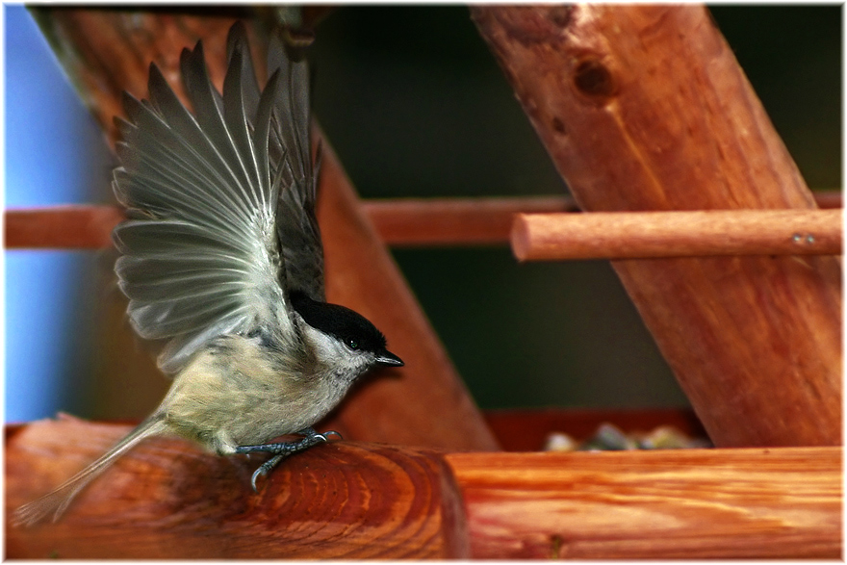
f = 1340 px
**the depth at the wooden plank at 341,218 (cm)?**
It's roughly 41.8 centimetres from the lens.

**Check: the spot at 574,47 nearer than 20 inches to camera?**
Yes

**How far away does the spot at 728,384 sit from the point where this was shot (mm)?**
329 millimetres from the camera.

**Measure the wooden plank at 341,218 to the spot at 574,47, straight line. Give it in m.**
Roughly 0.127 metres.

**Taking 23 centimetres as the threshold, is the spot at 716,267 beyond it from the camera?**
Yes

